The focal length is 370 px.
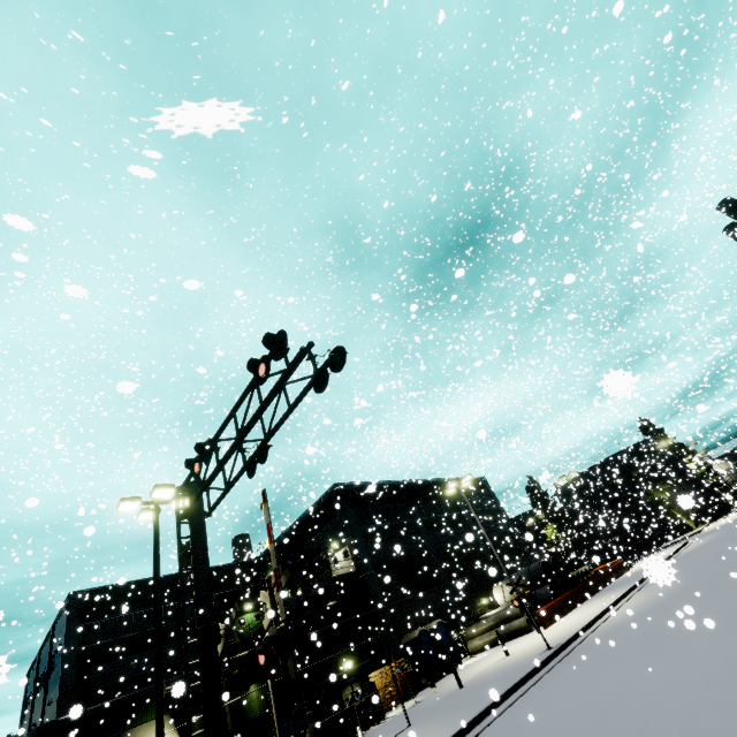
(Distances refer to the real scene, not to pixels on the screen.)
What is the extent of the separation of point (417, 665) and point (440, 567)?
9.32 metres

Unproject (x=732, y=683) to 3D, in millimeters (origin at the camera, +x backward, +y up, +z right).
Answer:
(-6641, -5676, 6568)

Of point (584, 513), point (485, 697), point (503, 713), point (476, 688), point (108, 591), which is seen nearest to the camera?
point (503, 713)

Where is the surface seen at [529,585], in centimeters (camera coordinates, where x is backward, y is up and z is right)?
(-3169, -1867, 1381)

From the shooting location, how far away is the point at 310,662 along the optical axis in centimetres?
2197

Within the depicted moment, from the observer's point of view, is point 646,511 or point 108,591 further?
point 646,511

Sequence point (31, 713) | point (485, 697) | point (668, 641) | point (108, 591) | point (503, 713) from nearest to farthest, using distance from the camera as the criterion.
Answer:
point (668, 641), point (503, 713), point (485, 697), point (108, 591), point (31, 713)

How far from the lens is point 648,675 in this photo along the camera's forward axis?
28.9 ft

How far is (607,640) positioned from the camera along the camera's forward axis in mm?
13984

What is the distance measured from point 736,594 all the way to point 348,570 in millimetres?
24018

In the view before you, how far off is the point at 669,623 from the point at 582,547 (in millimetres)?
56961

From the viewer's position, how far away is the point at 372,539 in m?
31.0

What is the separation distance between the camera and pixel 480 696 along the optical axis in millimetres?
13398

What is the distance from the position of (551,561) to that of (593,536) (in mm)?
29707

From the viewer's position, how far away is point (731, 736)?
5.23m

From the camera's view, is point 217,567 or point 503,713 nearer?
point 503,713

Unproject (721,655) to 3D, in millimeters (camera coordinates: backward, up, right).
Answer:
(-7980, -6222, 7644)

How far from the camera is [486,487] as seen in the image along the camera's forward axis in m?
47.4

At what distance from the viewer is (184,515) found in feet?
37.6

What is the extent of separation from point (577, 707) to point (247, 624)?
116ft

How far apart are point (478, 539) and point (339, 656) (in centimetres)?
2088

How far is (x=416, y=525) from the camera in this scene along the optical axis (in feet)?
115

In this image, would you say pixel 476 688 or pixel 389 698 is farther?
pixel 389 698
